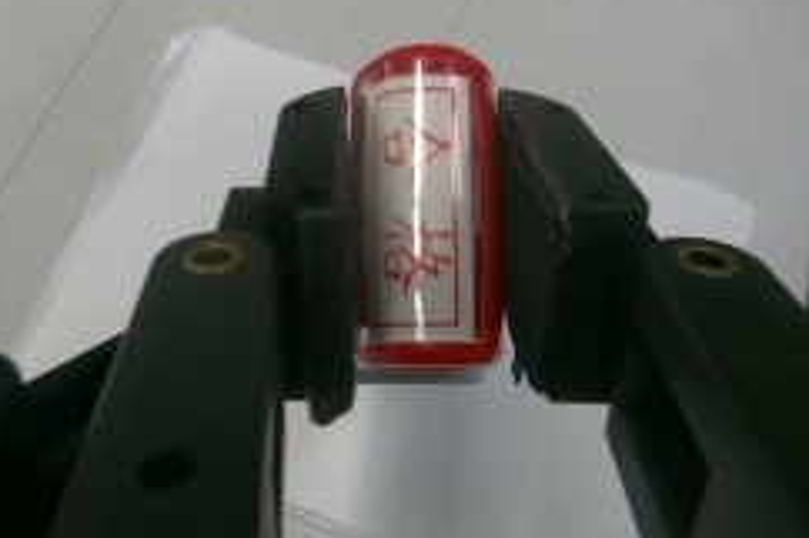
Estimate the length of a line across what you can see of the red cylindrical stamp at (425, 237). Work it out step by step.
Physical size ≈ 4.8 cm
Endpoints: (420, 44), (430, 375)
Size in pixels = √((430 − 420)² + (375 − 44)²) = 331 px
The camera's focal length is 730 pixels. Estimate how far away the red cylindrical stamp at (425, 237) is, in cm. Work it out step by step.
Depth = focal length × physical size ÷ size in pixels = 730 × 4.8 ÷ 331 = 10.6 cm
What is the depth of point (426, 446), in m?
0.165
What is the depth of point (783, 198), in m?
0.192
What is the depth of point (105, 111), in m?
0.194
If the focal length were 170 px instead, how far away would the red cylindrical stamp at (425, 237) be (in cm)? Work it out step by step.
Depth = focal length × physical size ÷ size in pixels = 170 × 4.8 ÷ 331 = 2.5 cm
